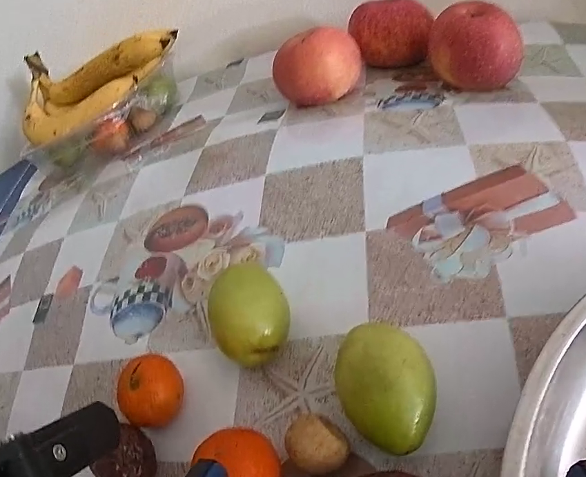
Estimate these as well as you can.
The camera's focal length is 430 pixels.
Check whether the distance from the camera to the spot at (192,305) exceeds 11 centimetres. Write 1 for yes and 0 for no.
1
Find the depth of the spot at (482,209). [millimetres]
219 millimetres
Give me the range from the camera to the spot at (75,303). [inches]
11.4 inches
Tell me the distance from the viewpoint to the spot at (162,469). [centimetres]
18.3 centimetres
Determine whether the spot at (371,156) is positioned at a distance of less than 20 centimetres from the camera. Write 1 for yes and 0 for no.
0
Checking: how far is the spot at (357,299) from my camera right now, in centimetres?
21.0 centimetres
